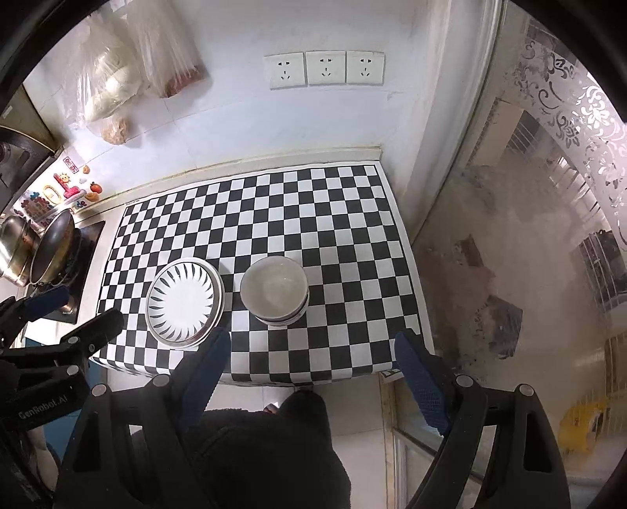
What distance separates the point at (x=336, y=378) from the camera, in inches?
About 16 in from the camera.
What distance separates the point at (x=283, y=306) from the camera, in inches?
About 15 in from the camera.
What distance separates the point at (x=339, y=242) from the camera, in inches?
About 21 in from the camera.
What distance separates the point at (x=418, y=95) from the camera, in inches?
About 15 in from the camera.
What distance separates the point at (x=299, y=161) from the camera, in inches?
About 25 in from the camera.
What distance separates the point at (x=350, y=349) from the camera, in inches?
About 17 in from the camera.
